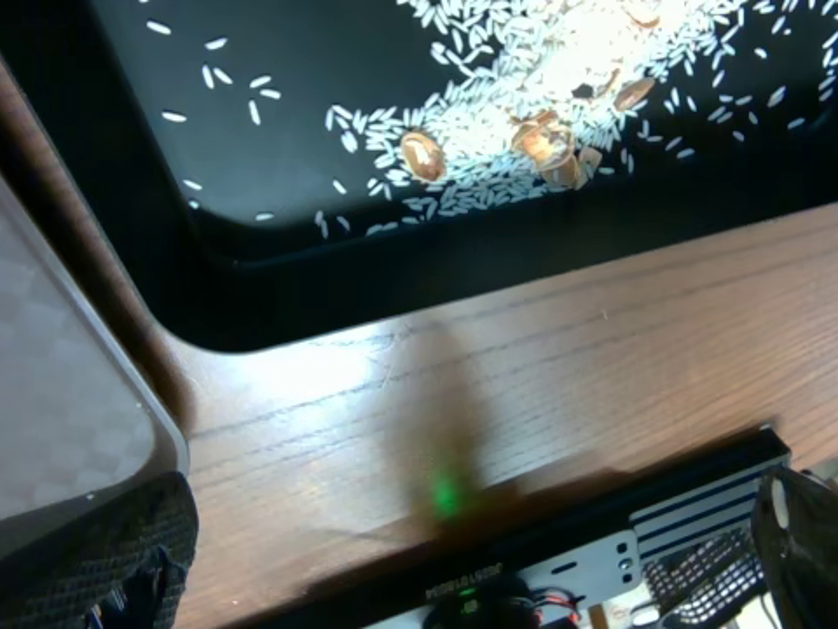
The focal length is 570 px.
**Question:** How far to the left or right of where the gripper is pointing is the black tray near (252, 285)? Give it in centimeters.
**Answer:** Left: 7.6 cm

